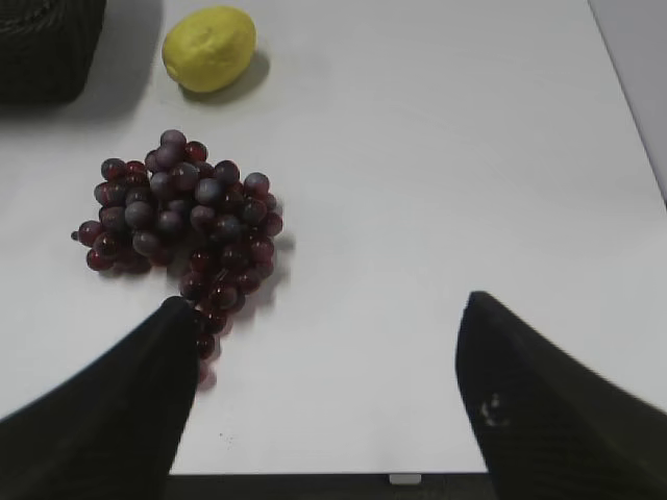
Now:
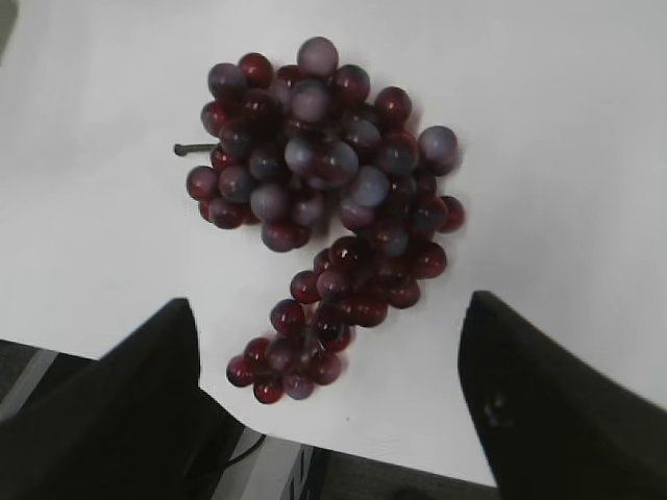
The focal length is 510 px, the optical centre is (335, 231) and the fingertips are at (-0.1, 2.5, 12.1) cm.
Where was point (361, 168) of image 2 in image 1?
[200, 178]
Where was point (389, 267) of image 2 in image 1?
[230, 249]
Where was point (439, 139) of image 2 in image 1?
[256, 178]
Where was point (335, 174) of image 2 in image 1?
[183, 180]
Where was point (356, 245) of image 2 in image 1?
[208, 248]
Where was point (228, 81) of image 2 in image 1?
[115, 166]
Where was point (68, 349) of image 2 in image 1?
out of view
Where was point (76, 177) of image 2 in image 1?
out of view
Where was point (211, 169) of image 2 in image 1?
[98, 222]
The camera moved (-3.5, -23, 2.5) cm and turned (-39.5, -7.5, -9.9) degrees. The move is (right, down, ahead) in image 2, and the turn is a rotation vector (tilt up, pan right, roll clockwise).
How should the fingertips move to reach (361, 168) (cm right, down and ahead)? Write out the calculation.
Same point in image 1: (200, 178)
Lens distortion: small
Without the rotation = (200, 178) rotated by (39.5, 7.5, 9.9) degrees = (285, -306)
Disparity in y = -306 - 168 = -474 px
Pixels from centre = -306 - 231 = -537 px
Depth = (focal length × move down - pixels from centre × move ahead) / disparity = (510 × (-23) - (-537) × 2.5) / (-474) = (-11730 - (-1342.5)) / (-474) = -10387.5 / (-474) = 21.9 cm
Right of the camera = (x - centre x) × depth / focal length = (361 - 335) × 21.9 / 510 = 1.1 cm
Down from the camera = (y - centre y) × depth / focal length = (168 - 231) × 21.9 / 510 = -2.7 cm
From the fingertips = (right, down, depth) - fingertips = (1.1, -2.7, 21.9) - (-0.1, 2.5, 12.1) = (1.2, -5.2, 9.8) cm
Would closing now pinch that exact spot? no
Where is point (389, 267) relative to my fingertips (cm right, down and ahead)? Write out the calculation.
Same point in image 1: (230, 249)
Lens distortion: small
Without the rotation = (230, 249) rotated by (39.5, 7.5, 9.9) degrees = (317, -174)
Disparity in y = -174 - 267 = -441 px
Pixels from centre = -174 - 231 = -405 px
Depth = (focal length × move down - pixels from centre × move ahead) / disparity = (510 × (-23) - (-405) × 2.5) / (-441) = (-11730 - (-1012.5)) / (-441) = -10717.5 / (-441) = 24.3 cm
Right of the camera = (x - centre x) × depth / focal length = (389 - 335) × 24.3 / 510 = 2.6 cm
Down from the camera = (y - centre y) × depth / focal length = (267 - 231) × 24.3 / 510 = 1.7 cm
From the fingertips = (right, down, depth) - fingertips = (2.6, 1.7, 24.3) - (-0.1, 2.5, 12.1) = (2.7, -0.8, 12.2) cm
Would closing now pinch that exact spot? no
